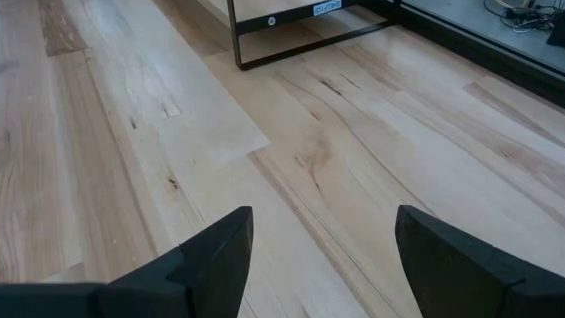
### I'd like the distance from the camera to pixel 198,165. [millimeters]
226 millimeters

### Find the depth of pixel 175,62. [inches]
12.9 inches

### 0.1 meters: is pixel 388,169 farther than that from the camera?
yes

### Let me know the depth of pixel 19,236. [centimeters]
18.9 centimeters

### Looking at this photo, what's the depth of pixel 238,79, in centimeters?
30.3 centimeters

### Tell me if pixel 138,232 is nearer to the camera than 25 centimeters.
yes

